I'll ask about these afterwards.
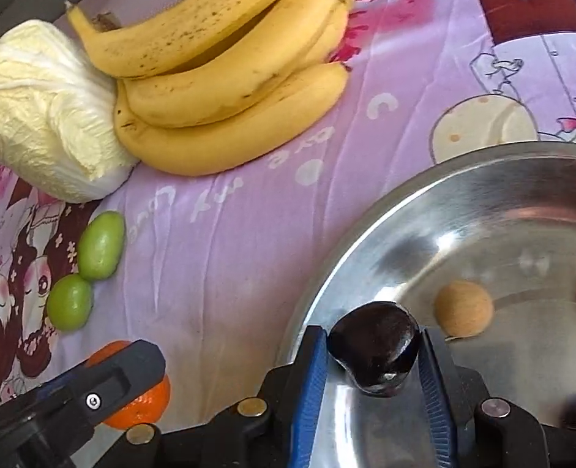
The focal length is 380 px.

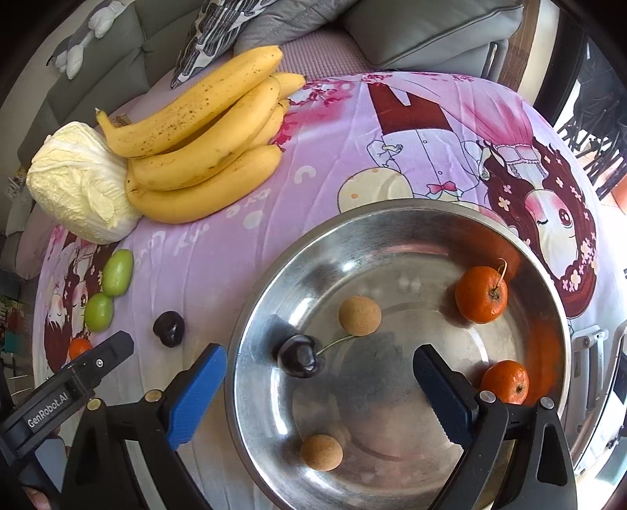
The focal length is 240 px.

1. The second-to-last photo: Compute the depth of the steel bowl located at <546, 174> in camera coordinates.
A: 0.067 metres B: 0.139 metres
B
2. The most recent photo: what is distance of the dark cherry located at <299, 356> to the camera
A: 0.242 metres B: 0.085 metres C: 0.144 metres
C
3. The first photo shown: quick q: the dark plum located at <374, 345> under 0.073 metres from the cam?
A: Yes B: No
B
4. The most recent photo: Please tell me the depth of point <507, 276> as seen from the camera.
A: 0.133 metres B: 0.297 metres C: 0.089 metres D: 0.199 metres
A
